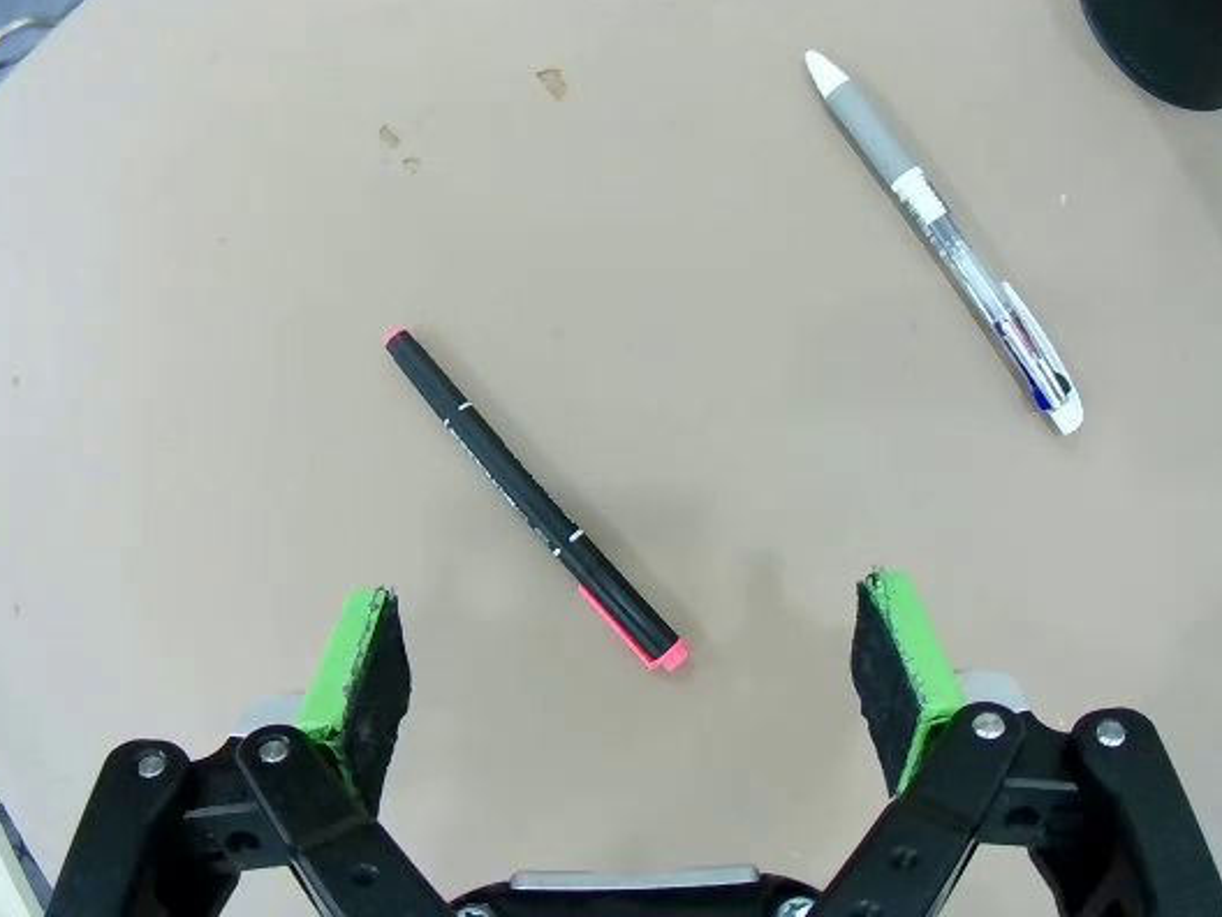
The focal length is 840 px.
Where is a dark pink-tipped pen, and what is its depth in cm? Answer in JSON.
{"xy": [521, 494], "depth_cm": 24.2}
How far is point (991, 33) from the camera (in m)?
0.246
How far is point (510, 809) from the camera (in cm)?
24.1
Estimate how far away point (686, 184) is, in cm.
25.5
